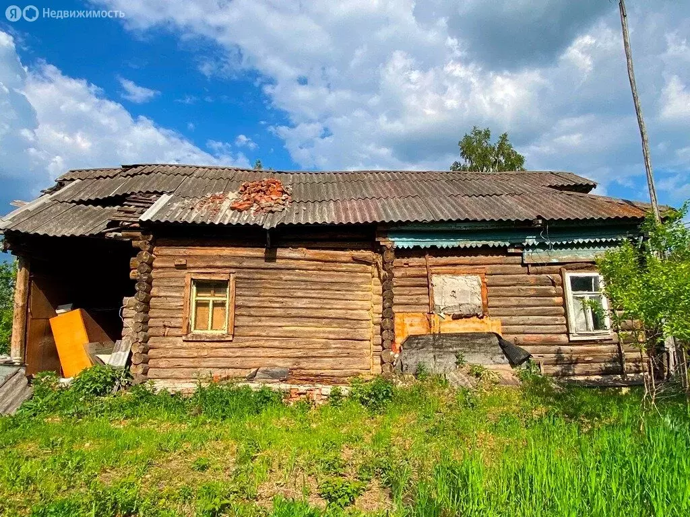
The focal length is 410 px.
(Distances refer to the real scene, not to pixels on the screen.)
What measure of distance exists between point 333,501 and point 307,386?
4054 mm

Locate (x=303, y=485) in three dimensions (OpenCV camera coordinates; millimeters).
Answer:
(-435, 2381, 4293)

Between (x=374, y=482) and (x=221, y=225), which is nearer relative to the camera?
(x=374, y=482)

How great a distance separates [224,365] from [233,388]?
91cm

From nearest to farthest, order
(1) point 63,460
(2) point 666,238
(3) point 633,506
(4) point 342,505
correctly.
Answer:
(3) point 633,506
(4) point 342,505
(1) point 63,460
(2) point 666,238

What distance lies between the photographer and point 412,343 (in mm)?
8742

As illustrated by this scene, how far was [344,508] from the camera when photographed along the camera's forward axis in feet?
13.1

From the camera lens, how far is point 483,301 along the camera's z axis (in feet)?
30.3

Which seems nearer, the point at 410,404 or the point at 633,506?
the point at 633,506

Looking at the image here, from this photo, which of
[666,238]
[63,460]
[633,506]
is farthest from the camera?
[666,238]

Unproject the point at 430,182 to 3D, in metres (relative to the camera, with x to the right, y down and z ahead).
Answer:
(2.57, -2.27, 12.22)

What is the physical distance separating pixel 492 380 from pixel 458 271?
2.57m

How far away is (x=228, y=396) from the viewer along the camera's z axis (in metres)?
7.50

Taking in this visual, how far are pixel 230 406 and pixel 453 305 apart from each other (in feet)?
16.8

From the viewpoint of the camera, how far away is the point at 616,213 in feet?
29.4

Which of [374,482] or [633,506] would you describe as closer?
[633,506]

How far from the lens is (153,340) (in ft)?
27.9

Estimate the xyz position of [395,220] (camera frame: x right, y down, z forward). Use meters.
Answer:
(1.08, -0.81, 8.72)

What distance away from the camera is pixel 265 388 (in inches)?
308

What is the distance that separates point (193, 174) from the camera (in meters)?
11.9

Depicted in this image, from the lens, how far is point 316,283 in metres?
9.04

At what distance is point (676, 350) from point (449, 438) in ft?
18.6

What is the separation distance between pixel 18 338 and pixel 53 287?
152cm
